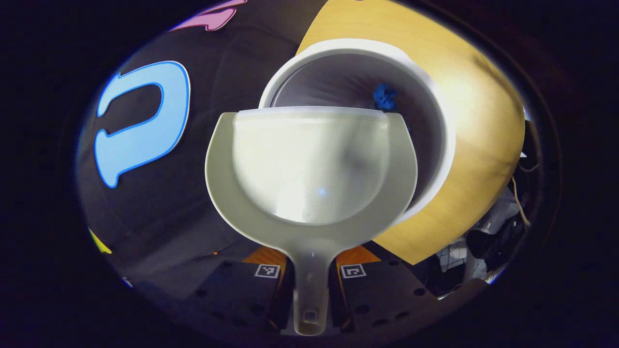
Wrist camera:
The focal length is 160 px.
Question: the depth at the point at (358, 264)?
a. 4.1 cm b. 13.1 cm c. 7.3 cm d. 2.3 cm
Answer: c.

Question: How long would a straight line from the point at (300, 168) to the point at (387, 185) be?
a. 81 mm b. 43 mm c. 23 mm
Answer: a.

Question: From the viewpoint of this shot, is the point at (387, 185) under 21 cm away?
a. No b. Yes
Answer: b.

